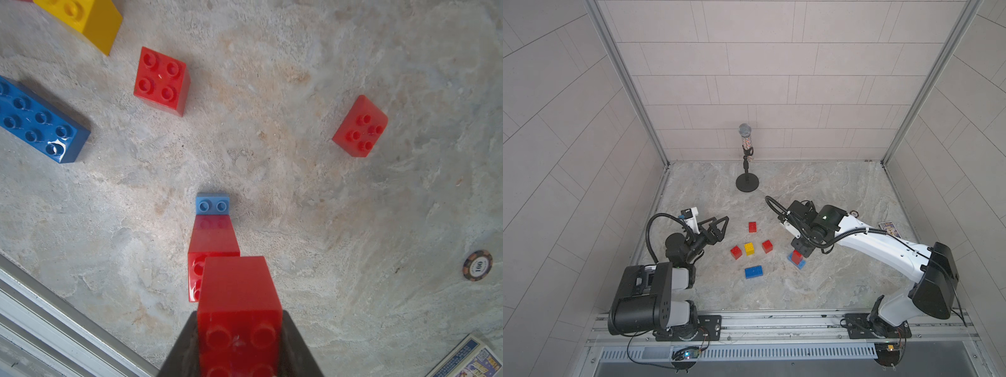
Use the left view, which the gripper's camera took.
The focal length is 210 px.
Q1. How much do the fingers need to go left or right to get in line with the light blue brick near (212, 202) in centimeters? Positive means right.
A1. -2.7

Q2. Check the distance from my fingertips to the red brick near (239, 293). Use centimeters.
A2. 1.8

Q3. How far forward must the end effector still travel before its fingertips come level with the poker chip near (477, 265) in centimeters?
A3. 15.3

